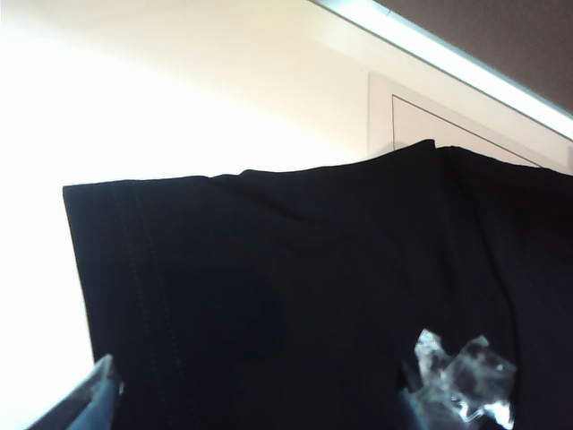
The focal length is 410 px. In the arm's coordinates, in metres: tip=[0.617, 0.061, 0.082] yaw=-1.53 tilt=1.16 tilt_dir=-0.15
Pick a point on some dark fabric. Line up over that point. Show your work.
Dark fabric: at (257, 299)
Going straight down, the gripper lands at: (218, 401)
Offset right in the image ≈ 0.008 m
Offset up in the image ≈ 0.032 m
Image right, in the arm's axes = (cos(yaw), sin(yaw)) = (cos(-1.53), sin(-1.53)) = (0.041, -0.999)
Image up, in the arm's axes = (-sin(yaw), cos(yaw)) = (0.999, 0.041)
Move = offset right × image right + offset up × image up = 0.008 × (0.041, -0.999) + 0.032 × (0.999, 0.041) = (0.032, -0.007) m
Target = tip + move = (0.617, 0.061) + (0.032, -0.007) = (0.649, 0.054) m
Length of the move = √(0.032² + (-0.007)²) = 0.033 m
Lined up before the move (within 0.02 m)? 0.033 ≥ 0.02, so no
